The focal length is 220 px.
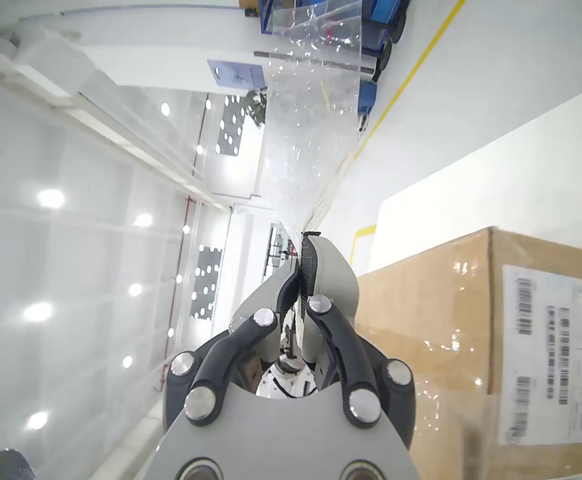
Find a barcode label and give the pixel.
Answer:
[541, 355]

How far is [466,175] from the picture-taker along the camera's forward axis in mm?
394

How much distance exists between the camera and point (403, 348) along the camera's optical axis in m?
0.205

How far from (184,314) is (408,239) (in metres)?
5.922

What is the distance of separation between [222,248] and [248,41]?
4353 millimetres

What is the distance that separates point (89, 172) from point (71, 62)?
1.502 metres

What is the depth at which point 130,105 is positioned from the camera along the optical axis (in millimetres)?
3570

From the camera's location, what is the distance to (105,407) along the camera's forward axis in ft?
12.171

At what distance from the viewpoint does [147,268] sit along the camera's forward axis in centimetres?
452.2

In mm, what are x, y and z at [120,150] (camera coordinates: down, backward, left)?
(-1563, -3652, 2806)

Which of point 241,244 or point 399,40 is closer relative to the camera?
point 399,40

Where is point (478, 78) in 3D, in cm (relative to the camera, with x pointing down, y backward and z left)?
(-91.1, -112.8, -105.5)

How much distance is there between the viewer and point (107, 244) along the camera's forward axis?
145.46 inches

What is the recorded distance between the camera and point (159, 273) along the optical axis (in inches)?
190.69

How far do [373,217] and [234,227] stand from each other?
164.78 inches

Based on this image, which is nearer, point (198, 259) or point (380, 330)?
point (380, 330)

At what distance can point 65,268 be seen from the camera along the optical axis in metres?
3.100

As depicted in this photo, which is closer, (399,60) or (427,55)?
(427,55)
